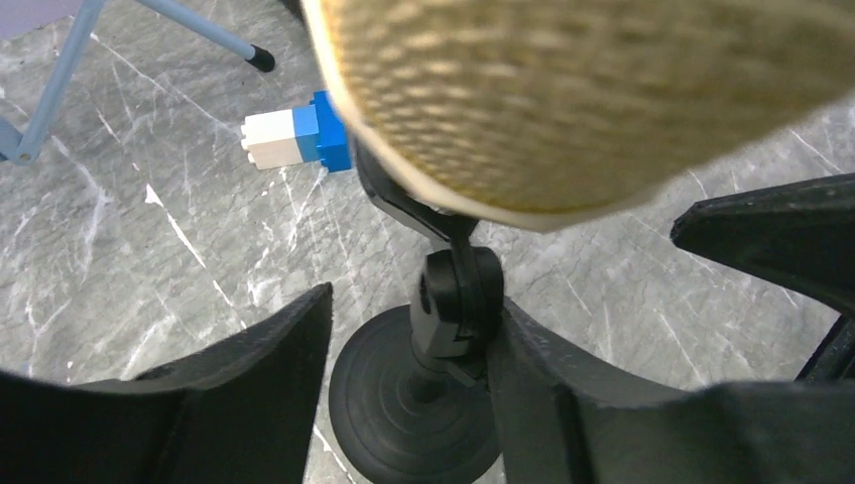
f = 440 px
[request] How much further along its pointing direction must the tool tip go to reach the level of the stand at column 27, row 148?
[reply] 17.0 cm from the fingertips.
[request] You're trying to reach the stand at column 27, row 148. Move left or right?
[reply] Should be left.
